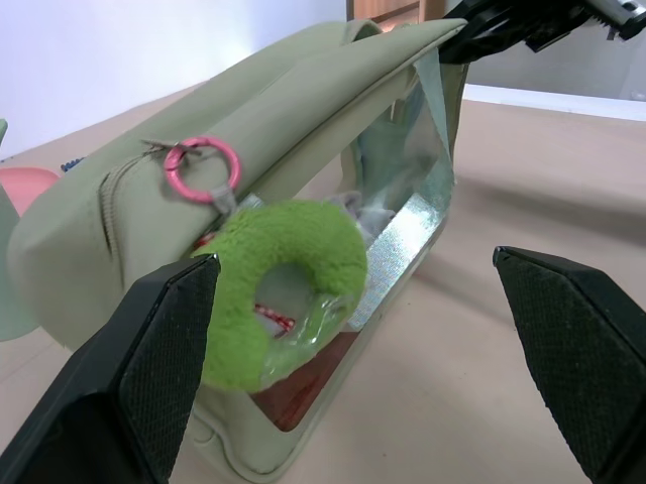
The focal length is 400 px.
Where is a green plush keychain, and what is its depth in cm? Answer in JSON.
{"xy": [310, 234], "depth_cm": 13.4}
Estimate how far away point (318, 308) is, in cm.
13.9
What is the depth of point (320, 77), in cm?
16.8
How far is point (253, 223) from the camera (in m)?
0.128
